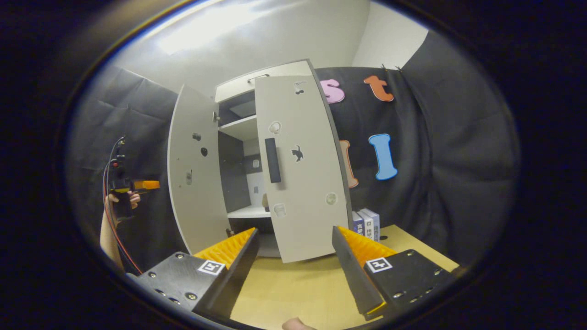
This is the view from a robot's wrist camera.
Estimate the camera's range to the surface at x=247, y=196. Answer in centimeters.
Approximately 80.6 centimeters
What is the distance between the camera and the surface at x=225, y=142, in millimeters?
Approximately 669 millimeters
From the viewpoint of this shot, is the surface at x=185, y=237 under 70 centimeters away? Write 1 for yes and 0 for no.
1
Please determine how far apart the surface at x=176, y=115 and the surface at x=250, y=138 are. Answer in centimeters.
Approximately 51.3 centimeters
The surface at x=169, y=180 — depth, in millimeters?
Approximately 321 millimeters
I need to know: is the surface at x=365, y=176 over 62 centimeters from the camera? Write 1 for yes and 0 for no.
1
